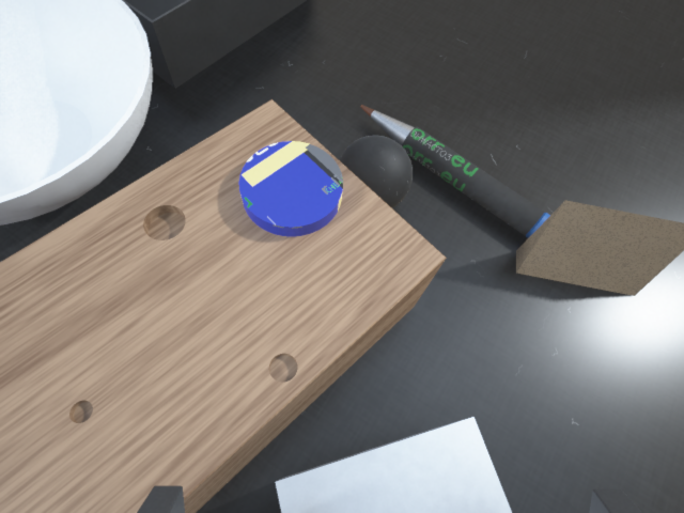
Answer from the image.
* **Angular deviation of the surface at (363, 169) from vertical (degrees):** 53
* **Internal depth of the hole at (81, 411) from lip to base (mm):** 3
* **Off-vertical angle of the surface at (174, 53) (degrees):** 0
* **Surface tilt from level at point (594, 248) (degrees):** 75
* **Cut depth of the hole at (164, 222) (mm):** 6
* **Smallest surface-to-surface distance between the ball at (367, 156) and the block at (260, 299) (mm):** 11
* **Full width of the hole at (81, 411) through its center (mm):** 7
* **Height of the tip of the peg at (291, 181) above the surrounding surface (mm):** 8
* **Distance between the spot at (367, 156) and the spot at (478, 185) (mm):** 74
